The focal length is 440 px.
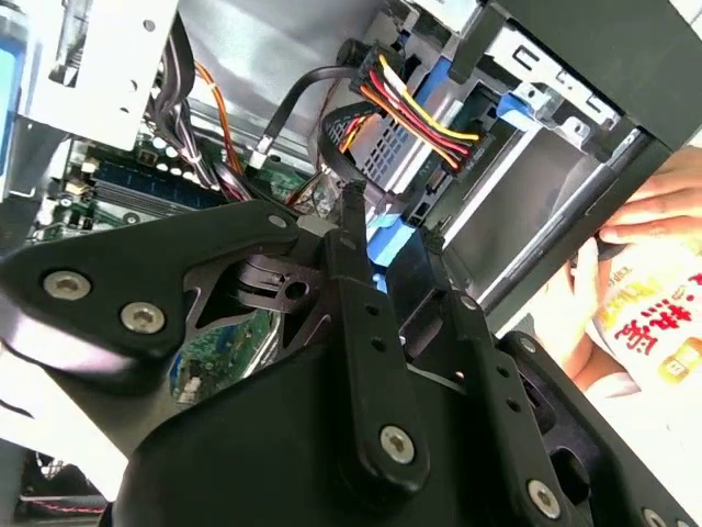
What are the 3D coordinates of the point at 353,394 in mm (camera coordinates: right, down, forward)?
(1, 21, 68)

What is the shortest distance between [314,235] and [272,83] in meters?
0.227

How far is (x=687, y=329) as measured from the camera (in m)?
0.646

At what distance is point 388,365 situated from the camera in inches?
3.07

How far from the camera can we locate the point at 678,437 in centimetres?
62.0

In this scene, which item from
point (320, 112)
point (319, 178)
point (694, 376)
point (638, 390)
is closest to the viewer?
point (319, 178)

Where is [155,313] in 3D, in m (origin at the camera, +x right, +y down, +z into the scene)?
(-0.031, 0.008, 0.069)

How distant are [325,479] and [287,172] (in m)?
0.304

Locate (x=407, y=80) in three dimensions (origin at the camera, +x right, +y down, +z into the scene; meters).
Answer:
(0.032, -0.098, 0.236)

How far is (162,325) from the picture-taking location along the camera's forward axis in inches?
2.67

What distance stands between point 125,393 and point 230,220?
46mm

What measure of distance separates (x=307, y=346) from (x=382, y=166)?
165 millimetres

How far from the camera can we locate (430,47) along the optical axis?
8.92 inches

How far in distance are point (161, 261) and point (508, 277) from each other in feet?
0.679

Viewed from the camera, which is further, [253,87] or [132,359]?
[253,87]

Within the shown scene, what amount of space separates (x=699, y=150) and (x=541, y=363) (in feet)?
1.570

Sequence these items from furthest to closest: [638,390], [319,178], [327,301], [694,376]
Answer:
1. [638,390]
2. [694,376]
3. [319,178]
4. [327,301]

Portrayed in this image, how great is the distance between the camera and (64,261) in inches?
2.72

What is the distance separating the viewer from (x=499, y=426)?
0.076 metres

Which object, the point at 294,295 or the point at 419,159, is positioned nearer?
the point at 294,295

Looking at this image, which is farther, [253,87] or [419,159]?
[253,87]

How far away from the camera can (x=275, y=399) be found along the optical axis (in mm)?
69

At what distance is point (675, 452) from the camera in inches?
24.54
